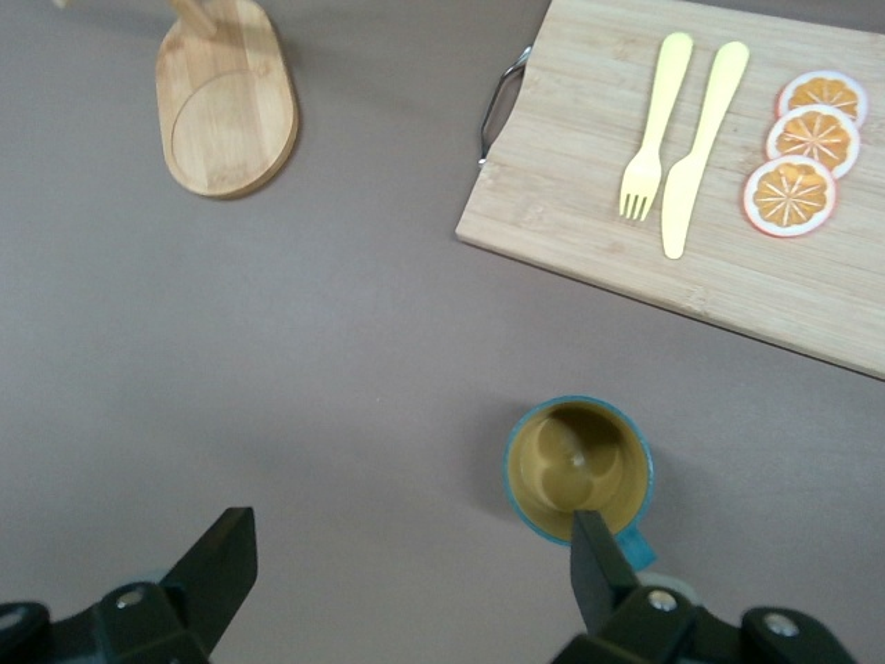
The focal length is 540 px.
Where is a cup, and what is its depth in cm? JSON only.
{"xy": [581, 471], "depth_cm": 38.4}
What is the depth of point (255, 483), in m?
0.44
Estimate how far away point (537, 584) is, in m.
0.38
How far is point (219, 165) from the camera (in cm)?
49.2
